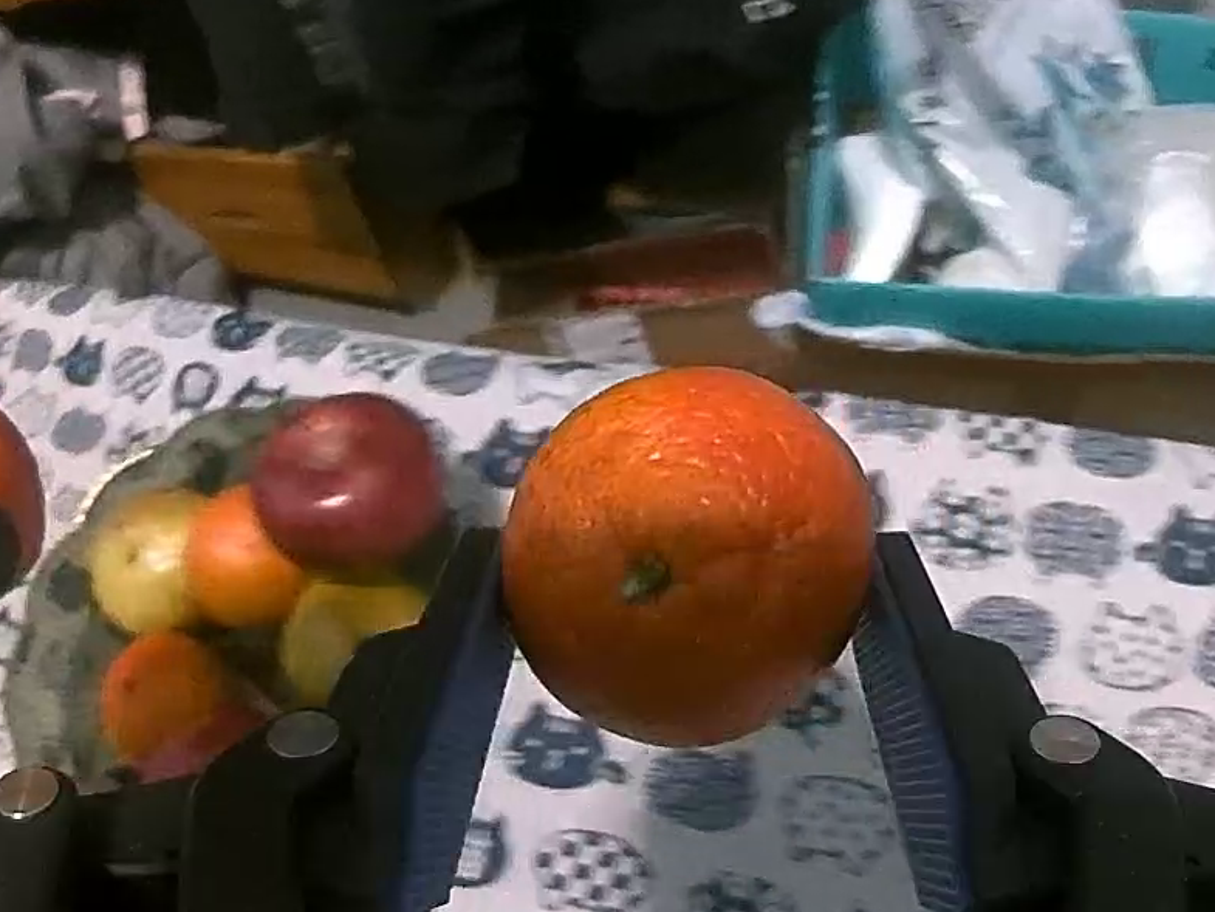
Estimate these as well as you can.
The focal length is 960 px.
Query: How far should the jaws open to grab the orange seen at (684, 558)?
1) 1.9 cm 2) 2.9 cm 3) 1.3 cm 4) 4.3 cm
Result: 4
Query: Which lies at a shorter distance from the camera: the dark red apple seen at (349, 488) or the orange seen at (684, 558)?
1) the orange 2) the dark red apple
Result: 1
